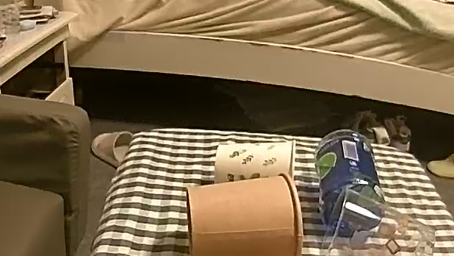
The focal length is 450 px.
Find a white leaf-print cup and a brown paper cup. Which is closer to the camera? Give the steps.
White leaf-print cup: pixel (256, 160), depth ≈ 44.3 cm
Brown paper cup: pixel (244, 222), depth ≈ 34.8 cm
Comparison: 34.8 < 44.3
Closer: brown paper cup
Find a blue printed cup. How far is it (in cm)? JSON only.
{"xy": [347, 167], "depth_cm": 42.1}
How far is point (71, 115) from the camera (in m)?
0.82
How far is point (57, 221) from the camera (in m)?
0.86
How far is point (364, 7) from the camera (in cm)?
122.4
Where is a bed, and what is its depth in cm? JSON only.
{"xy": [289, 12], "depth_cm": 130.3}
